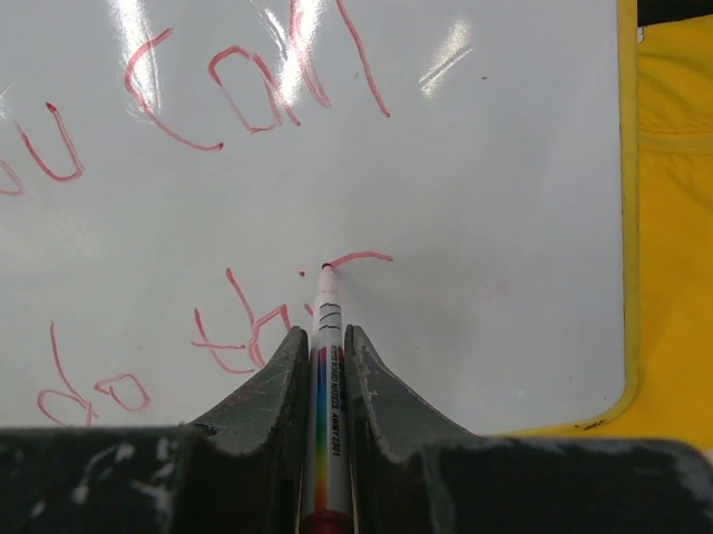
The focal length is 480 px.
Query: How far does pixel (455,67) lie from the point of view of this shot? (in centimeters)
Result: About 16.2 centimeters.
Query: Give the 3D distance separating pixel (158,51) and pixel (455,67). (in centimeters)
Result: About 10.3 centimeters.
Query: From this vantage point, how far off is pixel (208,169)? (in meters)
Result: About 0.185 meters.
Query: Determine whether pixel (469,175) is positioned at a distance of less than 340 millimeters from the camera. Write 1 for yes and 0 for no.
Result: 1
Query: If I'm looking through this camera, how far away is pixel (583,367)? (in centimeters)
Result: About 21.3 centimeters.
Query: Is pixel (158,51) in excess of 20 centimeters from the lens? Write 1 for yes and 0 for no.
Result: 0
